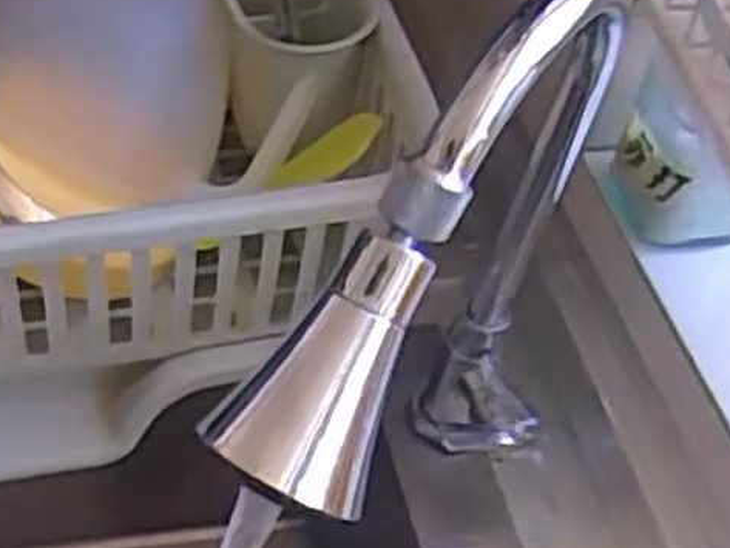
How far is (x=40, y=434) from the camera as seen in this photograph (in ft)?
1.908

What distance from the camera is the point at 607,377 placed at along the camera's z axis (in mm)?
646

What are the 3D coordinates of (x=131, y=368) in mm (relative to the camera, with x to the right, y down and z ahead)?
(-119, 49, 583)

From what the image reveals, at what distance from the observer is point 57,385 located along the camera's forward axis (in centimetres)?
58.0

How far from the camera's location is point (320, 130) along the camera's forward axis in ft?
2.005

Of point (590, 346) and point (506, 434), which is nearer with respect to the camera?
point (506, 434)

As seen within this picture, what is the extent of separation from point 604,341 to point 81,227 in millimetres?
307

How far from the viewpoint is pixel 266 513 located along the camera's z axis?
1.184ft

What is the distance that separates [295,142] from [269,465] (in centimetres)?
31.3

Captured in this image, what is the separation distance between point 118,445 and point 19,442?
0.051m

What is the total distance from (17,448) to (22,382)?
0.116 feet

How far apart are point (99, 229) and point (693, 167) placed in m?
0.280

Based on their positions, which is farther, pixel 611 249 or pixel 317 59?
pixel 611 249

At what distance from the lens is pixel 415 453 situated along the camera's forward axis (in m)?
0.634

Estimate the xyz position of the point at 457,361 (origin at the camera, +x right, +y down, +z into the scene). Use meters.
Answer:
(0.046, 0.044, 0.593)

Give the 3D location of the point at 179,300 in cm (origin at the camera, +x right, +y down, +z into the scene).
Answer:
(-9.9, 1.4, 61.3)

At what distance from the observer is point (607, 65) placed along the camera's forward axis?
0.438 m

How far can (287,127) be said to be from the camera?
0.591 meters

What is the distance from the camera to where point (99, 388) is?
0.585 meters
